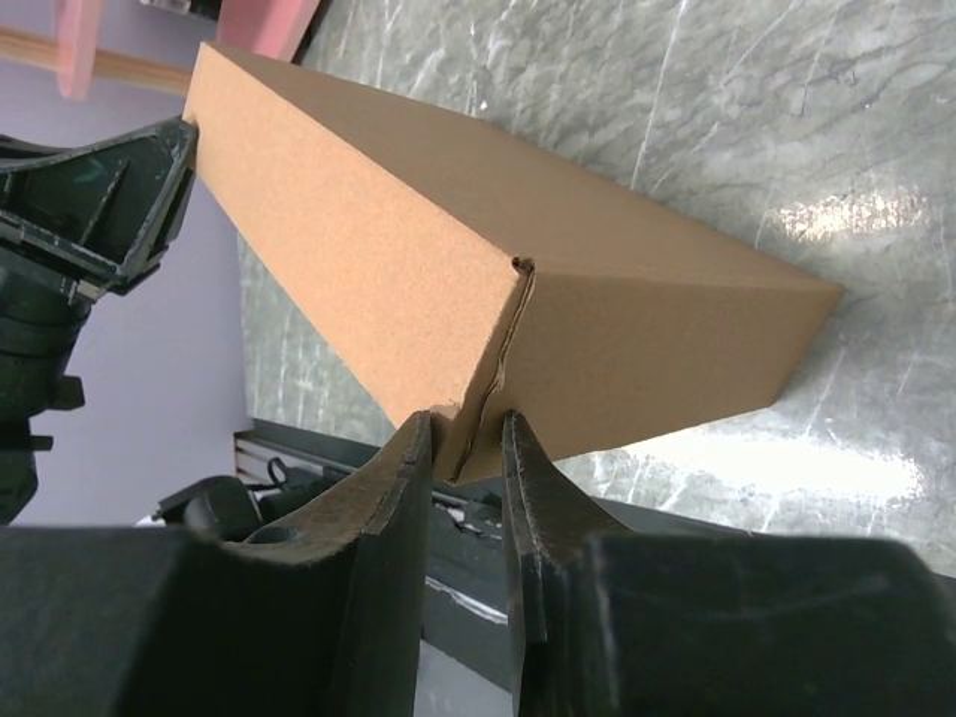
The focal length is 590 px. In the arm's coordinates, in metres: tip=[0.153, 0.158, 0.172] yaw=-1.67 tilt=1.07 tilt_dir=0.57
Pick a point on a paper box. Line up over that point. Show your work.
Paper box: at (480, 275)
Where the gripper would land: (468, 428)
Offset right in the image ≈ 0.010 m
Offset up in the image ≈ 0.038 m
Image right, in the arm's axes = (cos(yaw), sin(yaw)) = (cos(-1.67), sin(-1.67)) = (-0.099, -0.995)
Image up, in the arm's axes = (-sin(yaw), cos(yaw)) = (0.995, -0.099)
Move = offset right * image right + offset up * image up = 0.010 * (-0.099, -0.995) + 0.038 * (0.995, -0.099) = (0.037, -0.014) m
Goal = tip + move = (0.153, 0.158) + (0.037, -0.014) = (0.190, 0.144) m
Length of the move = sqrt(0.037^2 + (-0.014)^2) = 0.040 m
Lined up before the move (within 0.02 m)? 0.040 >= 0.02, so no
